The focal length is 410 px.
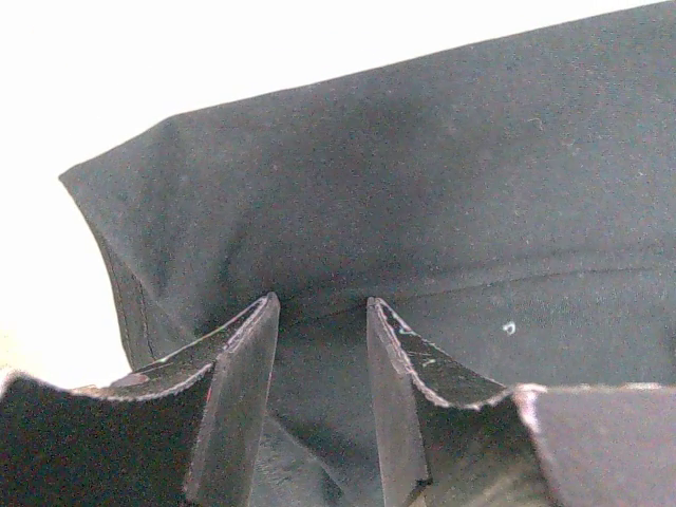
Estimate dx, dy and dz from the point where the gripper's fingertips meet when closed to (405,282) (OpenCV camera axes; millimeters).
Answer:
(31, -8, 3)

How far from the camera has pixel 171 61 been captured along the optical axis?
0.416 ft

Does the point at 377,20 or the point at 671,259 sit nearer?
the point at 377,20

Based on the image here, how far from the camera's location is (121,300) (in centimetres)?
15.2

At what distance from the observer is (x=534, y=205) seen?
0.147 meters

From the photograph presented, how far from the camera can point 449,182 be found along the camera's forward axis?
0.473 ft

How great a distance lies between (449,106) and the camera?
13.7 centimetres

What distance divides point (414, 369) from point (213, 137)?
0.328 feet

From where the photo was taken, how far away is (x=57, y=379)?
159 mm

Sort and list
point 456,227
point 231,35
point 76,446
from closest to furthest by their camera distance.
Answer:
1. point 76,446
2. point 231,35
3. point 456,227

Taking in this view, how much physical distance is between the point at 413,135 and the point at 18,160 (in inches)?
5.09

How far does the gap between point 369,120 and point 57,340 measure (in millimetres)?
140

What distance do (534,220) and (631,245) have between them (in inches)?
1.52

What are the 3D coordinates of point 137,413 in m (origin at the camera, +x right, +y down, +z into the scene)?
(-0.025, 0.020, 0.051)

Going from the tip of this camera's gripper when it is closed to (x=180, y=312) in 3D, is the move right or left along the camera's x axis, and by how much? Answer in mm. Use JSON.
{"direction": "left", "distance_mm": 52}

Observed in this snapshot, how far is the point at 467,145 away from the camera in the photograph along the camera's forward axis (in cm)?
14.1

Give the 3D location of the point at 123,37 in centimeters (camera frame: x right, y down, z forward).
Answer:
(-6.5, -6.6, 12.4)

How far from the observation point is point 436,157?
5.59 inches

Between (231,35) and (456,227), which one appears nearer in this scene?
(231,35)

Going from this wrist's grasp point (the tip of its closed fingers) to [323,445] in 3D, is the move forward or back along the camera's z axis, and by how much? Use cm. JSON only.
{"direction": "forward", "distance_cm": 2.6}

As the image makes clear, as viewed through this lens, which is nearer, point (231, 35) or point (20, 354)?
point (231, 35)

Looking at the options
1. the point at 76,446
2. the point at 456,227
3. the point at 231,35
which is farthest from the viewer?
the point at 456,227

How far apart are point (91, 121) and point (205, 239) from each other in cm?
5.1

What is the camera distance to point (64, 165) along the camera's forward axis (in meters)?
0.134

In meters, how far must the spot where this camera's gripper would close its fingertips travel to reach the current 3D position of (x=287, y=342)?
0.022

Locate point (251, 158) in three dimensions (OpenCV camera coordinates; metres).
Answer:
(-0.029, -0.033, 0.140)
